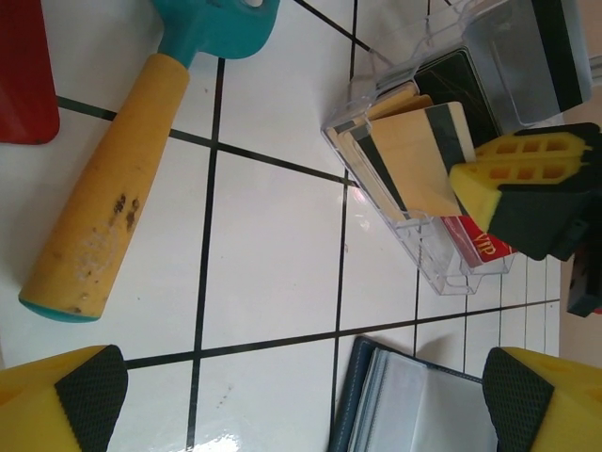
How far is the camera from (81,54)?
0.460ft

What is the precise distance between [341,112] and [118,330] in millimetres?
170

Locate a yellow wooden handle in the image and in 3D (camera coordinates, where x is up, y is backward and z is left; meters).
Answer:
(103,198), at (0.010, -0.124, 0.065)

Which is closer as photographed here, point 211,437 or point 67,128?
point 67,128

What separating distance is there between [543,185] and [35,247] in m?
0.218

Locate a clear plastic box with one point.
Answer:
(442, 268)

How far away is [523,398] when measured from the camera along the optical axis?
0.257ft

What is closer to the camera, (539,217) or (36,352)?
(36,352)

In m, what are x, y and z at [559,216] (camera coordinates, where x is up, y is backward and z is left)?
(0.006, -0.180, -0.127)

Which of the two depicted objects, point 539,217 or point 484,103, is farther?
point 484,103

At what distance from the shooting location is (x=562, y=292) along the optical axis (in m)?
0.659

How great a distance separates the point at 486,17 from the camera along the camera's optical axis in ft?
0.696

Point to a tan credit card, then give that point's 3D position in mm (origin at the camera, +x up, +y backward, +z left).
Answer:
(414, 155), at (44, -228, -71)

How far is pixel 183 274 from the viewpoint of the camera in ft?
0.554

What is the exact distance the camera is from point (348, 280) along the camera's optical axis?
0.817 feet

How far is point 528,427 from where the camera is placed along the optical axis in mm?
77

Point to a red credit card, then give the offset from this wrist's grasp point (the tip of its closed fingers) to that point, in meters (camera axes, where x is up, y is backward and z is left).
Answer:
(482, 245), offset (0.020, -0.209, -0.148)

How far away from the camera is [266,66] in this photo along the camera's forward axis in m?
0.202

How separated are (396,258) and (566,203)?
0.431ft

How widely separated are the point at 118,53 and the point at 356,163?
0.149 meters

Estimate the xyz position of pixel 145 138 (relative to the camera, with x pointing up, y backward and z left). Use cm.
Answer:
(3.2, -13.4, 5.6)
